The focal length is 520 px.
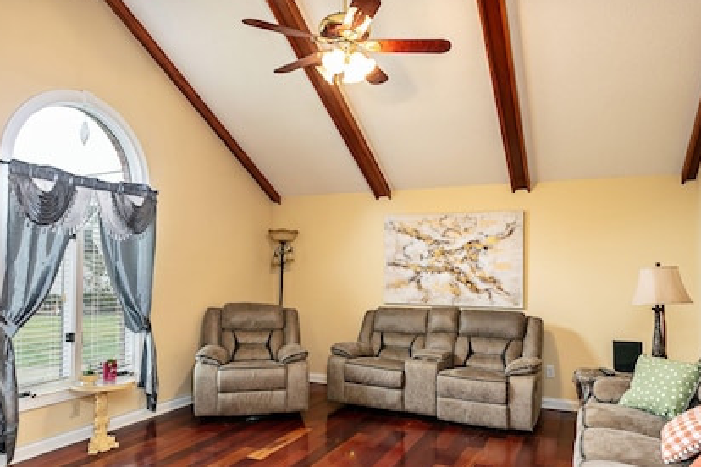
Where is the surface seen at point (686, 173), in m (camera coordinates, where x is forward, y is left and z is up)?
(4.88, -3.15, 0.56)

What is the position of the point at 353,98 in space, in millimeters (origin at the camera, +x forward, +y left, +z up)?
(4939, -24, 1256)

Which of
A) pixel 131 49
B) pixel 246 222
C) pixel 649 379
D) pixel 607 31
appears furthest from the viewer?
pixel 246 222

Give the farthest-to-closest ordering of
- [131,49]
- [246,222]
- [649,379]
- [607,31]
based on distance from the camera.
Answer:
1. [246,222]
2. [131,49]
3. [607,31]
4. [649,379]

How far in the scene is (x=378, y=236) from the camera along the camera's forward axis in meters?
6.15

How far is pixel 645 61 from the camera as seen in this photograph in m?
4.02

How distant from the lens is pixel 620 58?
4.03 meters

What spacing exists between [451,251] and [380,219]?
3.11 feet

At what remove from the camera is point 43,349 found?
400cm

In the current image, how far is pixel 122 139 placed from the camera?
183 inches

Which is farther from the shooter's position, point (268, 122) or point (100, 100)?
point (268, 122)

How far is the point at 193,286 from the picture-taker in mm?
5312

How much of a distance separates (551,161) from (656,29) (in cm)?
162

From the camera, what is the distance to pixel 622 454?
2526mm

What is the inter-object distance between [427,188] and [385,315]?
1529 mm

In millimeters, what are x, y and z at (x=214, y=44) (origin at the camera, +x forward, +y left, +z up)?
(4663, 1201, 1656)

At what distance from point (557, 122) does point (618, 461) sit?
3133 millimetres

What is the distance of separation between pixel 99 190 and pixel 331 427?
9.16ft

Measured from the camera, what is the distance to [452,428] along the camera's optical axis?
4516 mm

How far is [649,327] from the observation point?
4.95 meters

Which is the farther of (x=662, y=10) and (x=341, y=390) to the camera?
(x=341, y=390)

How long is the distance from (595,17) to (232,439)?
4199 millimetres

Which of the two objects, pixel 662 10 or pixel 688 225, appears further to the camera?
pixel 688 225
